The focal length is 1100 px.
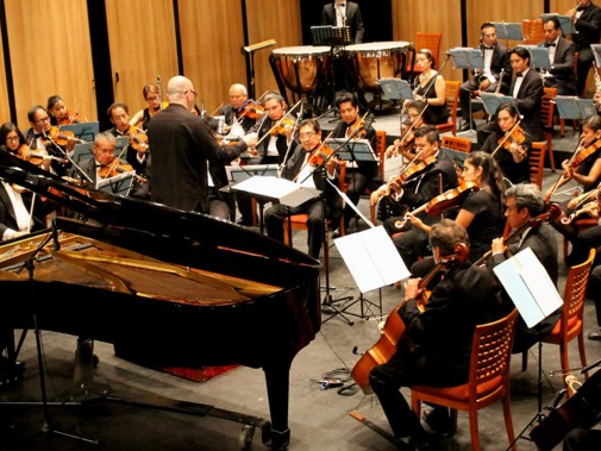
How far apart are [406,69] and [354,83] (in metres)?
0.66

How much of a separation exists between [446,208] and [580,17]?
5192 mm

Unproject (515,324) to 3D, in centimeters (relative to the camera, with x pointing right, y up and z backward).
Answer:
(112, -51, -572)

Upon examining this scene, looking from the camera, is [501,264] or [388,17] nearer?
[501,264]

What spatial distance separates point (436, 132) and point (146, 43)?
553 centimetres

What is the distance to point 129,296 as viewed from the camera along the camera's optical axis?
532cm

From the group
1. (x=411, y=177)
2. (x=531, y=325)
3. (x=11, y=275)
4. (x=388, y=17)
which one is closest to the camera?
(x=531, y=325)

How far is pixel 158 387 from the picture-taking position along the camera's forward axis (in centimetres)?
656

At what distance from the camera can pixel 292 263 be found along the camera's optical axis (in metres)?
5.66

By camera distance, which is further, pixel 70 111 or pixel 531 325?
pixel 70 111

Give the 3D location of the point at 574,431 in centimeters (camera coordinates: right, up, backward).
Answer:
(117, -88, -473)

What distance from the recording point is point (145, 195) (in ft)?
30.2

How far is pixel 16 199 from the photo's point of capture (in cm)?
818

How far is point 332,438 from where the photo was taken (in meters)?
5.78

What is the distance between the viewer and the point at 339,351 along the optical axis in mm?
6922

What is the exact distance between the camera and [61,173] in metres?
9.51

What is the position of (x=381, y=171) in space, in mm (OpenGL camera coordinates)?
(735, 487, -9989)

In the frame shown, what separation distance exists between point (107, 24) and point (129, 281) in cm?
695

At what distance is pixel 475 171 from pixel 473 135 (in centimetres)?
462

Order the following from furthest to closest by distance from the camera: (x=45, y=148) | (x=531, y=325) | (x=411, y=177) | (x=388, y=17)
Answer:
1. (x=388, y=17)
2. (x=45, y=148)
3. (x=411, y=177)
4. (x=531, y=325)

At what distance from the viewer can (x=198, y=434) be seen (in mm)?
5894

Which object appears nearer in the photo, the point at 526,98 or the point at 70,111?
the point at 526,98

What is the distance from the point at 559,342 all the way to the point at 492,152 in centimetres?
323
